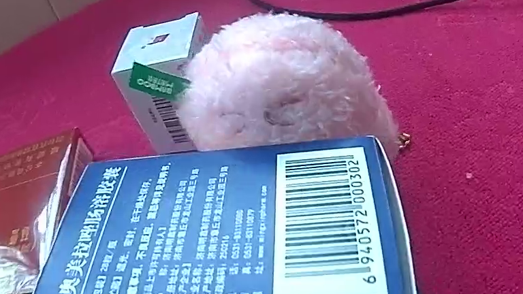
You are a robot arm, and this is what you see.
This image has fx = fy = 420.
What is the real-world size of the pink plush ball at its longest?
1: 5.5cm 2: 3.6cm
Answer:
1
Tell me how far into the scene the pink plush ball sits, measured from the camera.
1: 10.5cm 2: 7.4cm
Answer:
1
